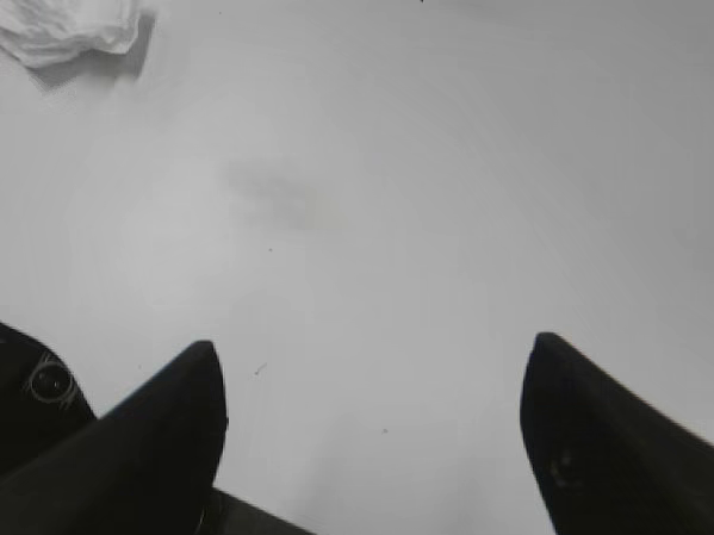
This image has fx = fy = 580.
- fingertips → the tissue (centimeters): 26
